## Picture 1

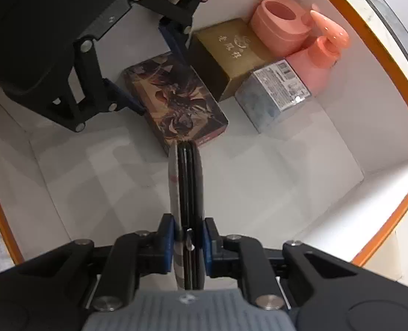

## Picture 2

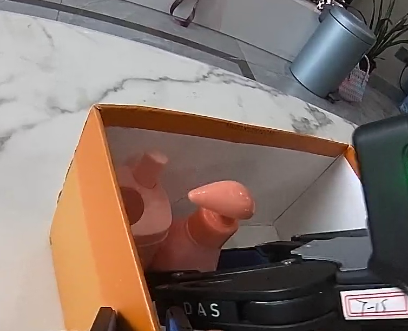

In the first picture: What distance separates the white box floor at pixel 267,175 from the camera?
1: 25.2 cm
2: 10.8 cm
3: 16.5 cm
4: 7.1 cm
1: 25.2 cm
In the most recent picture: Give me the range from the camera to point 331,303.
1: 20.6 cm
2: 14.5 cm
2: 14.5 cm
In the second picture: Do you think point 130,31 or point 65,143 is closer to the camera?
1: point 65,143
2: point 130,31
1: point 65,143
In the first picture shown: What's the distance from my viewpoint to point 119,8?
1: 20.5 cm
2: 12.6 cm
2: 12.6 cm
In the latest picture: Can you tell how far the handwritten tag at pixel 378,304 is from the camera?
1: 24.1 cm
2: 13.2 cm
2: 13.2 cm
